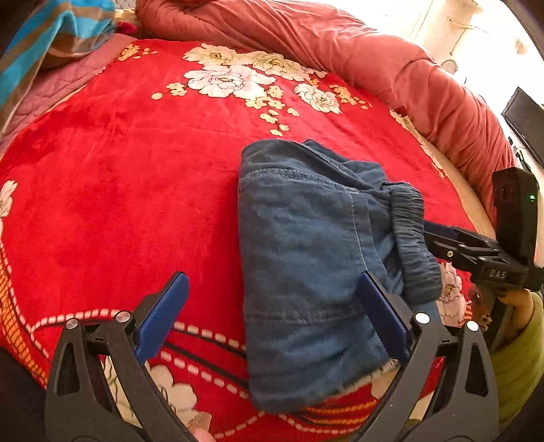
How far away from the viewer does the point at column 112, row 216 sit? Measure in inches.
Approx. 5.1 in.
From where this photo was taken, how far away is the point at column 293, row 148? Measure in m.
Approx. 0.161 m.
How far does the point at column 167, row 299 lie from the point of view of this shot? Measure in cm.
Approx. 8.4 cm.
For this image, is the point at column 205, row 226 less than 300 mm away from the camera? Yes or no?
Yes.
